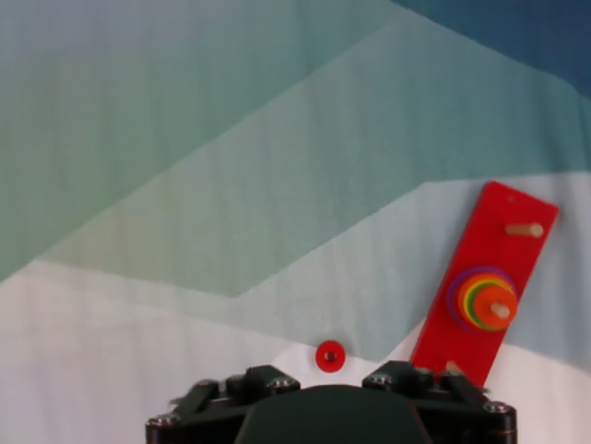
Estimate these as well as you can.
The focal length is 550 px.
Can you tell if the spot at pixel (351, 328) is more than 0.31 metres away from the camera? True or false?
True

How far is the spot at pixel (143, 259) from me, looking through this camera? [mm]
I'd estimate 460 millimetres.

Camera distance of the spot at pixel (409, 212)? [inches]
Roughly 17.5 inches.

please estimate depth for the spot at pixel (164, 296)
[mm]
460 millimetres or so.

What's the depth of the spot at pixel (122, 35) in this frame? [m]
Roughly 0.458 metres from the viewpoint.

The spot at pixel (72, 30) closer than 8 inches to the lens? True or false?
False

